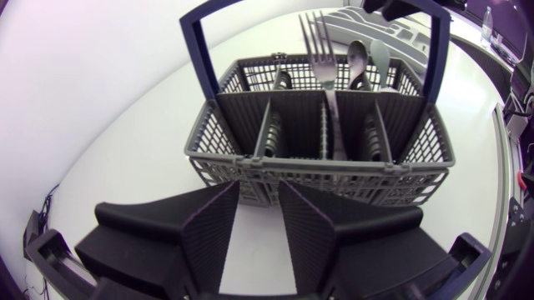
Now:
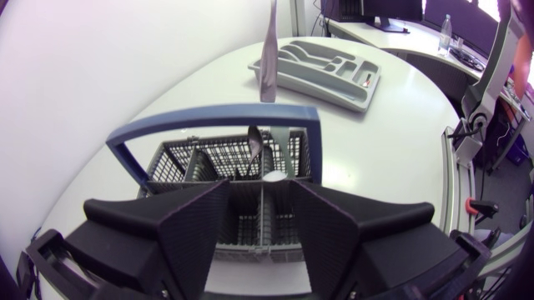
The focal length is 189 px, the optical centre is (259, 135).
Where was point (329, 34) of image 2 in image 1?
hidden
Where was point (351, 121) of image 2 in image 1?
hidden
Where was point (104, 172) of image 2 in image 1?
[142, 120]
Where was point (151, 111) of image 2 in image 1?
hidden
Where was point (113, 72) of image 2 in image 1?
[161, 20]
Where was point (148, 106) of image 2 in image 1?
hidden
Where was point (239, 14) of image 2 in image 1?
out of view
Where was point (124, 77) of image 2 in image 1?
[173, 27]
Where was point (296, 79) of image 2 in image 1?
[361, 34]
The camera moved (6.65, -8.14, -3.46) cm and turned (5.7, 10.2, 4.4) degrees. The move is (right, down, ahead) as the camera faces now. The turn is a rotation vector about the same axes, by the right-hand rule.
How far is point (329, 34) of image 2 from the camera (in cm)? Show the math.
Same point in image 1: hidden, so can't triangulate
Estimated depth ≈ 127.2 cm
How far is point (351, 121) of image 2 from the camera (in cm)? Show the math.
Same point in image 1: hidden, so can't triangulate
Estimated depth ≈ 40.3 cm
